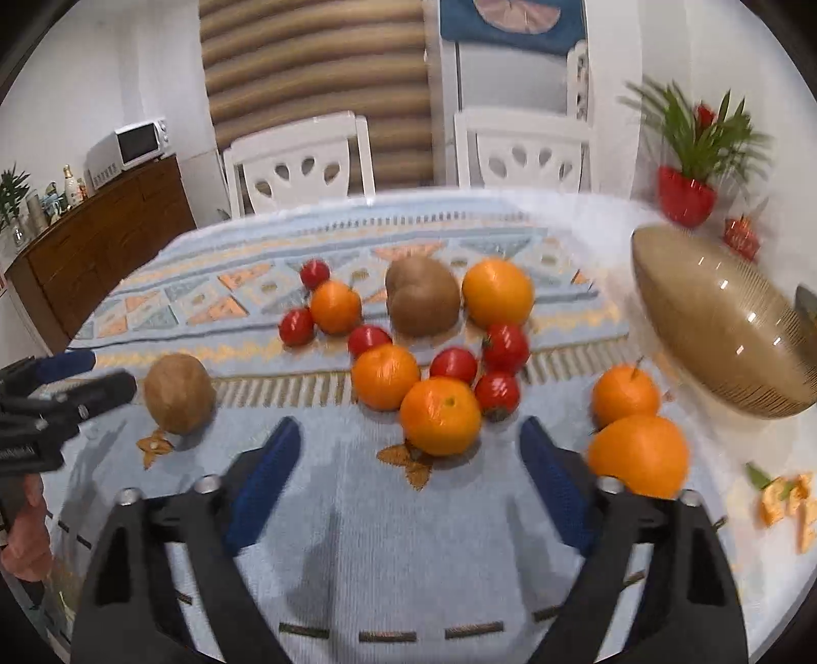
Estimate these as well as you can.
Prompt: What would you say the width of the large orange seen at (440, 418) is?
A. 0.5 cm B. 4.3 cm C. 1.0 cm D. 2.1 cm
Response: B

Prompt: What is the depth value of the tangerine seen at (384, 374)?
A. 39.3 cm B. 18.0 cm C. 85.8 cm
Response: B

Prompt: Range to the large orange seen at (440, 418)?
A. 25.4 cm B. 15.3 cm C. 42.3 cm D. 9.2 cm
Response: B

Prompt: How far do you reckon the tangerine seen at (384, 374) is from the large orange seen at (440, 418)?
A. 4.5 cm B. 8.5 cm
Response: A

